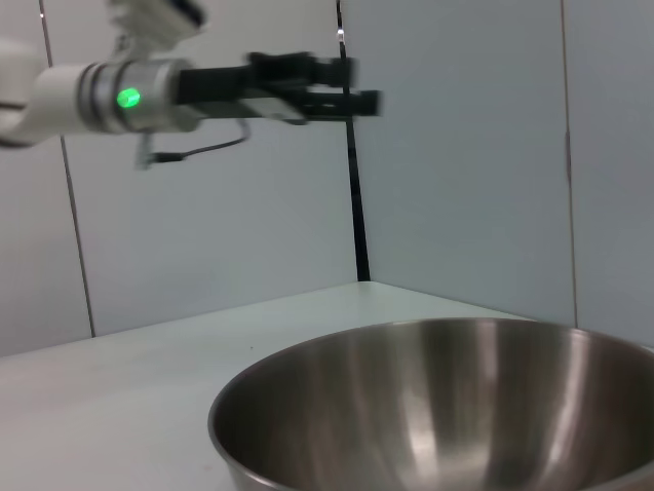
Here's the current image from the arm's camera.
The bowl near (x=461, y=411) appears at a camera distance of 15.2 inches.
In this image, the surface at (x=525, y=164) is behind the surface at (x=528, y=429) by roughly 11.8 inches.
In this image, the depth of the surface at (x=269, y=366) is roughly 14.5 inches.
Behind the surface at (x=559, y=354), at a greater camera distance, sits the surface at (x=460, y=156), by 15.5 inches.
The range from the camera to the surface at (x=82, y=407) is 22.5 inches.
Relative to the camera, the surface at (x=297, y=363) sits at a depth of 15.1 inches.
